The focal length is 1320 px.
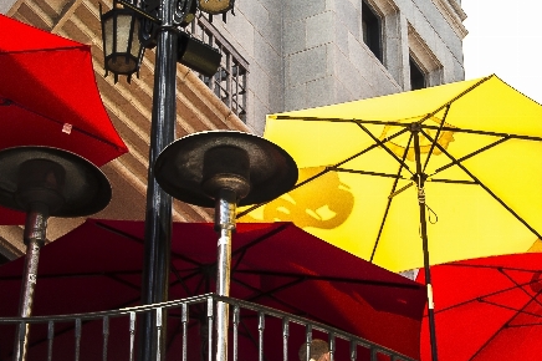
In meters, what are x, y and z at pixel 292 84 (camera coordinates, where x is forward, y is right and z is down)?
(19.63, 0.32, -1.43)

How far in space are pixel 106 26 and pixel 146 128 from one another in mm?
3365

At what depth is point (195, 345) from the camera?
1262 centimetres

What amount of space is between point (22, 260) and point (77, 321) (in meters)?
2.53

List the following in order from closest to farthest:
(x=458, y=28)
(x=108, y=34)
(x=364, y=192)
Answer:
(x=108, y=34) < (x=364, y=192) < (x=458, y=28)

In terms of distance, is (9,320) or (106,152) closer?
(9,320)

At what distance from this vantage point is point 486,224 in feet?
39.8

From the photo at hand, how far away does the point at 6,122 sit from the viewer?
418 inches

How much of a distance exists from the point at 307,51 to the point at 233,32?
5.85 feet

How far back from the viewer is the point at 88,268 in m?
11.6

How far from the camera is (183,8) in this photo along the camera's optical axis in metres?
10.7

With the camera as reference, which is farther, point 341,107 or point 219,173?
point 341,107

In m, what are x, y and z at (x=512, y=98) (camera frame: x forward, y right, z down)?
(11.33, 2.08, -0.70)

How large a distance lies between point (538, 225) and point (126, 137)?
14.3ft

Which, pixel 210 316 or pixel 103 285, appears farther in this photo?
pixel 103 285

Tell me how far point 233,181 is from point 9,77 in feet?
7.60

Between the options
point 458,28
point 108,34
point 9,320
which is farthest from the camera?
point 458,28

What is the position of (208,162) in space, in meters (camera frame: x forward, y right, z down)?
(9.10, -0.43, -0.12)

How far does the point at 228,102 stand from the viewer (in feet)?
54.7

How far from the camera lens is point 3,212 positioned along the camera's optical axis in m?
11.1

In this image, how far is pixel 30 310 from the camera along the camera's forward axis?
30.6 ft

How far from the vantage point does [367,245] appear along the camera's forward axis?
41.1ft

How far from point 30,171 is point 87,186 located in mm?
436
